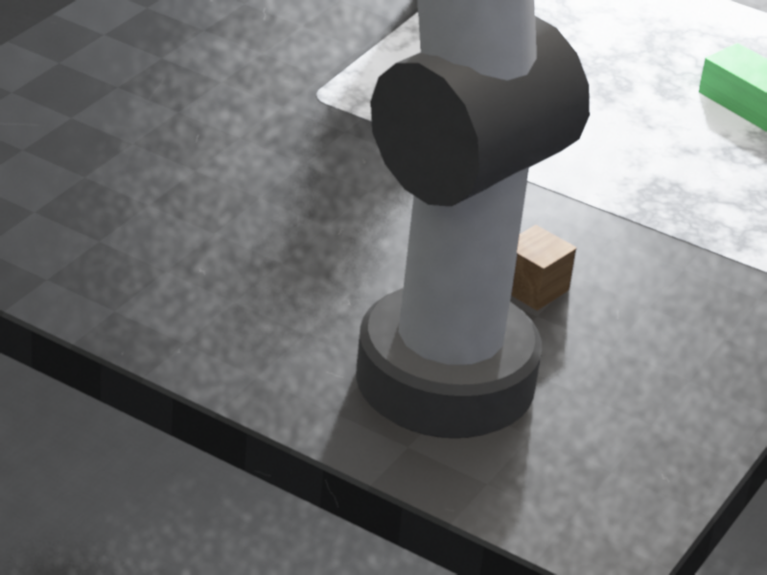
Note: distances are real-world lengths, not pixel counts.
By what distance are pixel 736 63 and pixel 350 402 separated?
408 millimetres

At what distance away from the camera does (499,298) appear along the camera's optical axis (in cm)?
107.1

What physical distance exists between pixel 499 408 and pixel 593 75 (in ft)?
1.235

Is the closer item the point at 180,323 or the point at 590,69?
the point at 180,323

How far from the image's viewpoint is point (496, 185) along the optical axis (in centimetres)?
102.3

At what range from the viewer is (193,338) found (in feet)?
3.745

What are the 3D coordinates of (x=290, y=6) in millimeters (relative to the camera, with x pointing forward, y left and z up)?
(1438, 62, 186)

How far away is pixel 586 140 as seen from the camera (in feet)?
4.371

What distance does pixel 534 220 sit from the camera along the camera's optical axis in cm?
125.8

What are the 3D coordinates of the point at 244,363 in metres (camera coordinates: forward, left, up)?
(1.128, 0.073, -0.040)

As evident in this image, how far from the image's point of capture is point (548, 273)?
117.7cm

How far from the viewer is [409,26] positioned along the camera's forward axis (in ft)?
4.687

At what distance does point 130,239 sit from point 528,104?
0.300 meters

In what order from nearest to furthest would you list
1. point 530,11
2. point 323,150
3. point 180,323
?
point 530,11, point 180,323, point 323,150

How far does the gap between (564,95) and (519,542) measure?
0.214 meters

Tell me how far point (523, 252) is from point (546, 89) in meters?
0.187

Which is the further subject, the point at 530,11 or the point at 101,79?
the point at 101,79

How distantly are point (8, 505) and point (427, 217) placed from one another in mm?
1061

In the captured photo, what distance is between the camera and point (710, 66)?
1374 mm

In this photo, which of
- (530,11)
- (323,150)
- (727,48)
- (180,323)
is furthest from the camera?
(727,48)

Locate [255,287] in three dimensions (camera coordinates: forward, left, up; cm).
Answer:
(118.3, 7.0, 0.0)

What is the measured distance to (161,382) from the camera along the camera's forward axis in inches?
43.70
